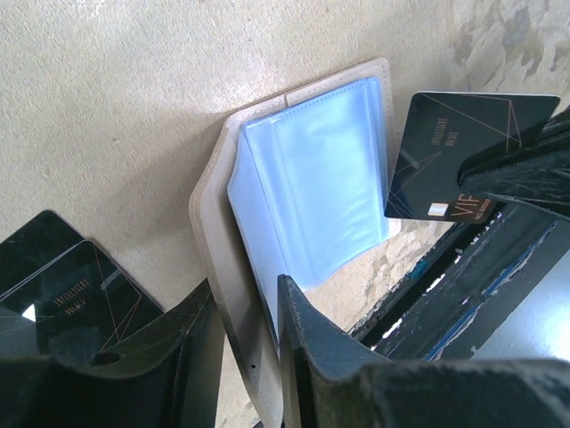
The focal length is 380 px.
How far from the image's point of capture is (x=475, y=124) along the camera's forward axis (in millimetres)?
163

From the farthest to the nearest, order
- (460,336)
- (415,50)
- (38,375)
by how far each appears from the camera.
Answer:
(460,336), (415,50), (38,375)

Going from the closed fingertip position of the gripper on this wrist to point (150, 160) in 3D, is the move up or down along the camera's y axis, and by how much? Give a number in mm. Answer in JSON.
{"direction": "up", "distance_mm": 47}

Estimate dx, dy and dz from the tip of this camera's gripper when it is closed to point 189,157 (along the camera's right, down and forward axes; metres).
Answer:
(-0.027, -0.049, 0.010)

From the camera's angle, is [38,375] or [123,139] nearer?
[38,375]

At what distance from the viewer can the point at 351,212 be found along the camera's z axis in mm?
202

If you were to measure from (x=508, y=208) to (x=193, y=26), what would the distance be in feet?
0.85

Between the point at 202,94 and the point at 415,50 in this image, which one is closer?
the point at 202,94

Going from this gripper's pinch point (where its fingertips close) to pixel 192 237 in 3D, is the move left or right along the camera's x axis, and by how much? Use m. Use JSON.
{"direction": "left", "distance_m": 0.029}

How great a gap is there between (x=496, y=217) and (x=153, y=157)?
25.0 centimetres

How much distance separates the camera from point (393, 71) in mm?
196

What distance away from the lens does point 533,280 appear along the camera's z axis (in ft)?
1.13

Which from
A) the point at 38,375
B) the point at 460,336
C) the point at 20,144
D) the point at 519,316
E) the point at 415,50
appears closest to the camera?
the point at 38,375

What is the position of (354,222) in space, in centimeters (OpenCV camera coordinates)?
(3.6, 0.5, 20.6)

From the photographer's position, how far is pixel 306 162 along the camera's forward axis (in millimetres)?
179

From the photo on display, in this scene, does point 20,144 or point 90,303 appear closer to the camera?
point 20,144

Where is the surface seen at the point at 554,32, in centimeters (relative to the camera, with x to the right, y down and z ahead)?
(17.2, -11.6, 24.9)

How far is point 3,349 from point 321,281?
0.15 meters

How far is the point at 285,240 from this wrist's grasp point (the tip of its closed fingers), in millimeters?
42

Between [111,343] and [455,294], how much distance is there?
9.55 inches

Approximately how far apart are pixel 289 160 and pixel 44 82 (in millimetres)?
98

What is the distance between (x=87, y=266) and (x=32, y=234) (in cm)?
2.4

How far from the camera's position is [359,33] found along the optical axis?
7.00 inches

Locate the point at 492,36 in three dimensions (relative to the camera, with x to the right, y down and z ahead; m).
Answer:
(0.118, -0.102, 0.222)

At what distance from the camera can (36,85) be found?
12.3 cm

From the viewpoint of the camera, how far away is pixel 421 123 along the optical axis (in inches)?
6.65

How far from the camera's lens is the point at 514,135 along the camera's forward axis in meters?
0.16
